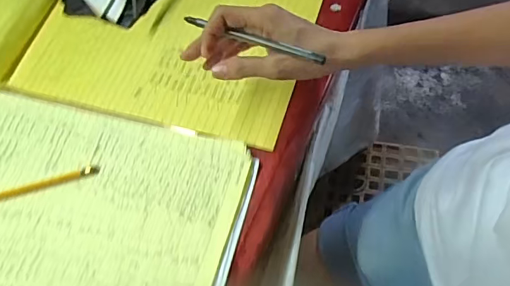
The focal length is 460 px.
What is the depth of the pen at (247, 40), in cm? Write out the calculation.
Edges: (184, 18), (325, 62)
Physical size across the line of sight ≈ 12.7 cm
Size in pixels = √((325 − 184)² + (62 − 18)²) = 148 px
Distance = focal length × physical size / size in pixels = 460 × 12.7 / 148 = 39.5 cm
